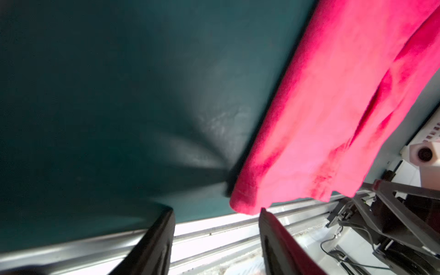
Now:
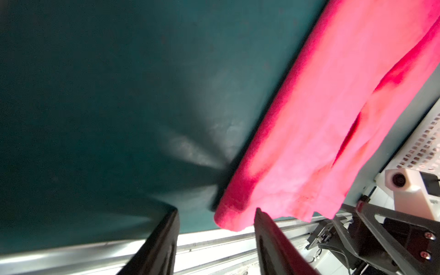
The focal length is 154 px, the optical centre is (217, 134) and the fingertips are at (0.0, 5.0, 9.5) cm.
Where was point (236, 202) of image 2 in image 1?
[249, 187]
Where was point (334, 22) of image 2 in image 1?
out of view
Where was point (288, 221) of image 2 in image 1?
[306, 201]
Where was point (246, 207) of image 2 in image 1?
[260, 192]
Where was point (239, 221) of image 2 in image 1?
[254, 205]
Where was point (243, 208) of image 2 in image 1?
[257, 192]
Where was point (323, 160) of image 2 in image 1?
[340, 138]
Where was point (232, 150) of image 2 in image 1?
[242, 136]
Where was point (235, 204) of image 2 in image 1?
[248, 189]
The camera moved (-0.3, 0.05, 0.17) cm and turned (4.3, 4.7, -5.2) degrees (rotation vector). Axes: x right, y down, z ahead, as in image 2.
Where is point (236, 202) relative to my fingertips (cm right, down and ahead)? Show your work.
Same point in image 1: (249, 187)
Lens distortion: small
Corrected for the turn = (249, 187) rotated by (-4.3, -4.7, 5.2) degrees = (231, 202)
Parallax in x = 231 − 236 = -5 px, too small to triangulate
Depth ≈ 10.5 cm
Right of the camera ≈ 1.2 cm
Down from the camera ≈ 4.4 cm
From the fingertips = (right, down, depth) − fingertips = (1.2, 4.4, 10.5) − (0.0, 5.0, 9.5) = (1.2, -0.6, 1.0) cm
Between the fingers? maybe
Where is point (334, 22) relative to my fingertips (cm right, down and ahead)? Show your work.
Same point in image 1: out of view, so can't triangulate
Depth ≈ 8.3 cm
Right of the camera ≈ 6.3 cm
Down from the camera ≈ -5.6 cm
From the fingertips = (right, down, depth) − fingertips = (6.3, -5.6, 8.3) − (0.0, 5.0, 9.5) = (6.3, -10.6, -1.2) cm
Between the fingers? no
